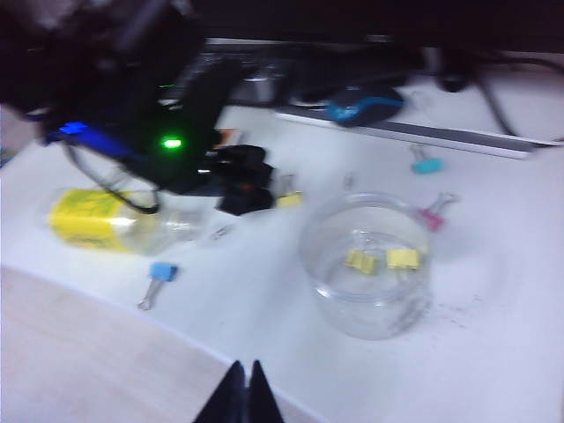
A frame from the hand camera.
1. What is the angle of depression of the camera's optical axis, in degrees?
47
